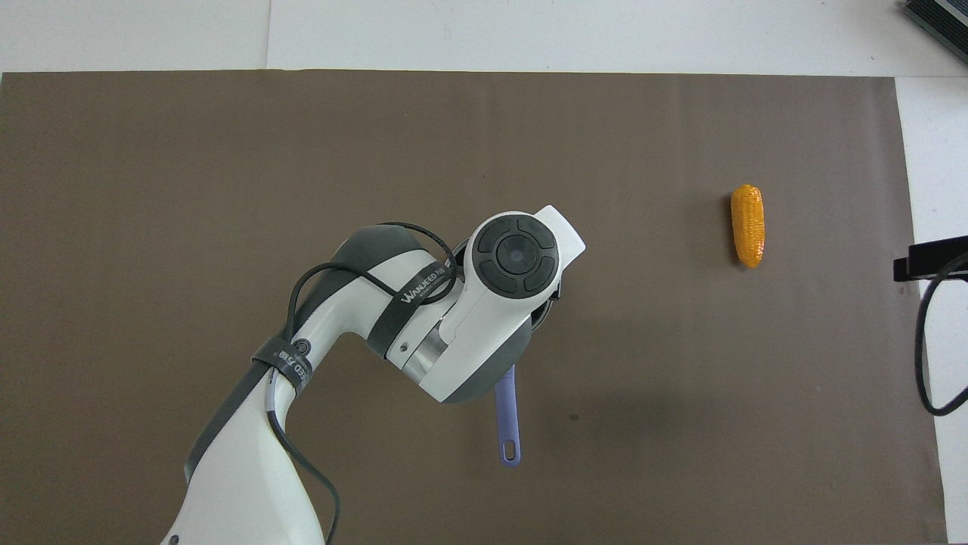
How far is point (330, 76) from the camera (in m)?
0.927
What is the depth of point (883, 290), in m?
0.886
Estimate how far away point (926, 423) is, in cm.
85.3
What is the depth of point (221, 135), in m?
0.906
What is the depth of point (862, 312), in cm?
87.6
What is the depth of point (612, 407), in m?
0.853
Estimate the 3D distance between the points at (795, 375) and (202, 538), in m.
0.877
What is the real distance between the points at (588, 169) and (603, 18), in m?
0.294
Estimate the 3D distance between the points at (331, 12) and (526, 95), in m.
0.390
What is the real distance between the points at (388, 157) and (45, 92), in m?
0.631
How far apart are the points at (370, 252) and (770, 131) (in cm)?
81.5
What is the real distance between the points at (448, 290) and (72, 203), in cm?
82.2
